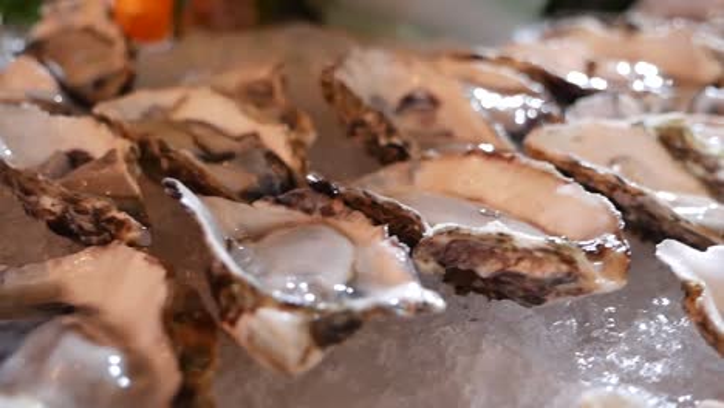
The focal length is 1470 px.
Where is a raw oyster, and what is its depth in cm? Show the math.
Position in the image: (498, 226)
Opposite edges: (313, 183), (625, 260)
Apparent size = √((625 − 313)² + (260 − 183)²) = 321 px
True size ≈ 9.1 cm
Distance from the camera = focal length × true size / apparent size = 1470 × 9.1 / 321 = 41.7 cm
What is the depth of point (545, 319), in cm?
41.4
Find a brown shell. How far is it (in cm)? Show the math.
Position in the image: (491, 251)
Opposite edges: (311, 186), (624, 282)
Apparent size = √((624 − 311)² + (282 − 186)²) = 327 px
True size ≈ 8.9 cm
Distance from the camera = focal length × true size / apparent size = 1470 × 8.9 / 327 = 40.0 cm
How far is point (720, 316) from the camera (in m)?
0.390
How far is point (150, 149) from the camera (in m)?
0.463
